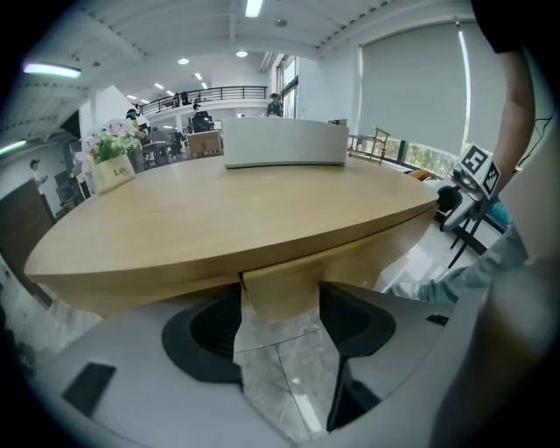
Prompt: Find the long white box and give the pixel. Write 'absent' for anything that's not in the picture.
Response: (283, 142)

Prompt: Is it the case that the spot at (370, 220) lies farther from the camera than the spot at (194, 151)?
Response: No

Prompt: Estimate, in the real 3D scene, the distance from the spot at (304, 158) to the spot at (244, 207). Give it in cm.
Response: About 19.9 centimeters

